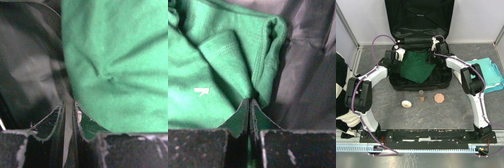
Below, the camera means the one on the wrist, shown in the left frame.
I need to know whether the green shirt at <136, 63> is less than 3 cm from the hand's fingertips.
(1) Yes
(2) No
2
